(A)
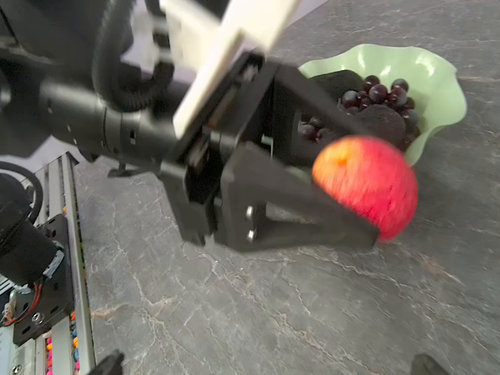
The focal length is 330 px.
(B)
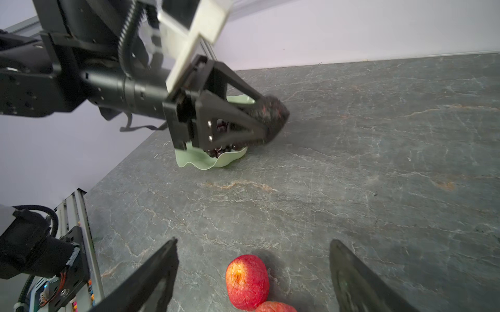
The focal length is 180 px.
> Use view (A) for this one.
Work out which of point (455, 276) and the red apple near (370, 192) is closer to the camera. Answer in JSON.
{"answer": "red apple near (370, 192)"}
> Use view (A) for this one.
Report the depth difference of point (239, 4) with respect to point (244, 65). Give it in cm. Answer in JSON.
{"answer_cm": -8.1}
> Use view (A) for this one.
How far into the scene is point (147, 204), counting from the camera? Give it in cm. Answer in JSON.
{"answer_cm": 48.5}
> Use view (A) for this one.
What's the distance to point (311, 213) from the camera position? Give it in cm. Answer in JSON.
{"answer_cm": 15.6}
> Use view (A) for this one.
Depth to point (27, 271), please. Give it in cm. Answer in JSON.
{"answer_cm": 42.4}
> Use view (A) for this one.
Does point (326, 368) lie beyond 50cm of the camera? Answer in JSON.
{"answer": false}
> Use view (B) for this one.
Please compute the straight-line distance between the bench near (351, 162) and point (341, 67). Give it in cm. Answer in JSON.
{"answer_cm": 30.8}
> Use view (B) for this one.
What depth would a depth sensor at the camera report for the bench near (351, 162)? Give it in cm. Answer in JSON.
{"answer_cm": 28.7}
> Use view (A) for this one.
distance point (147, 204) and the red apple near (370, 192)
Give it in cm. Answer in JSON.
{"answer_cm": 38.7}
